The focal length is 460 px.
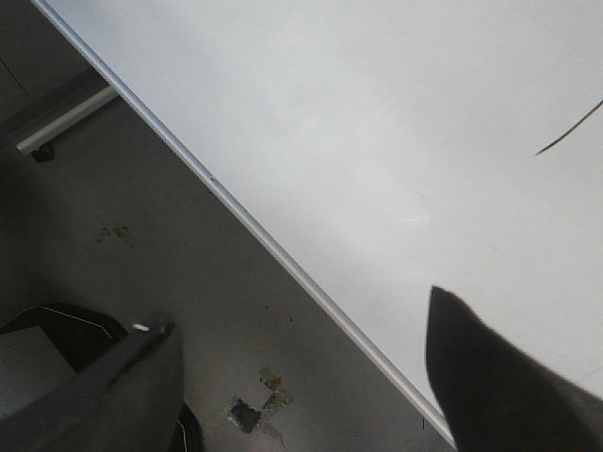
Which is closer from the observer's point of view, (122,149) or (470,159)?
(470,159)

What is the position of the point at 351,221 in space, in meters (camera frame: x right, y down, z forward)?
(0.047, 0.006, 0.412)

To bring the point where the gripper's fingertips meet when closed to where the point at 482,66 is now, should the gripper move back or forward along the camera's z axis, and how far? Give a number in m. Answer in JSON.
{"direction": "forward", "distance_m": 0.190}

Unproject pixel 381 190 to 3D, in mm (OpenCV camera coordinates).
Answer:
(68, -20, 383)

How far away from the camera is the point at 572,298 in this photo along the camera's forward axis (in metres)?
0.33

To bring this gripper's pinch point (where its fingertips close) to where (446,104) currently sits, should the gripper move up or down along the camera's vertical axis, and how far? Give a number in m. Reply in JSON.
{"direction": "up", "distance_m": 0.110}

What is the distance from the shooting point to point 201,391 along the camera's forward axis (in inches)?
40.34

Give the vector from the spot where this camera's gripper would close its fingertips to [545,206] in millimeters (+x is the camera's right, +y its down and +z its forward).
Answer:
(164, -38, 199)

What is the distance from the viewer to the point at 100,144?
1.18 metres

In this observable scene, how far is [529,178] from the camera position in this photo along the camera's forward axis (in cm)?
31.5

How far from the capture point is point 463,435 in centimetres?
9.6

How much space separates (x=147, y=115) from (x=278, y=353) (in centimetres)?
71.2

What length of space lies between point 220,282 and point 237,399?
0.866ft

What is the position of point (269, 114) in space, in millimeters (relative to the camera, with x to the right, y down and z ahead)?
(-26, -91, 421)

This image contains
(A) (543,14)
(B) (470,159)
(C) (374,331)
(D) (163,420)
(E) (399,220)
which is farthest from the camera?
(C) (374,331)

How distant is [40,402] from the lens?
7.4 cm

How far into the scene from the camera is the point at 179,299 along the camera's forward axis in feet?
3.58

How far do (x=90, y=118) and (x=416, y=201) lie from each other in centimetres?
106.8

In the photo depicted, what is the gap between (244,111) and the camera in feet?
1.43

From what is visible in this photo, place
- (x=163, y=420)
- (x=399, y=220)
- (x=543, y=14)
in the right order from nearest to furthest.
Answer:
(x=163, y=420) → (x=543, y=14) → (x=399, y=220)

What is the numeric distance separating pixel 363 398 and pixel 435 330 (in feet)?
3.34

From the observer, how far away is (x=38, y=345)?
81.3 cm

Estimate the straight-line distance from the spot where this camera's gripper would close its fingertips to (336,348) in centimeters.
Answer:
100.7

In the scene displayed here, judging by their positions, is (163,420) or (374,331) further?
(374,331)

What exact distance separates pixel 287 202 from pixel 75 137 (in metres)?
0.93

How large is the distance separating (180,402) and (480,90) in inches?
11.08

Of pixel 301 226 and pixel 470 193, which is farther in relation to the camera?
pixel 301 226
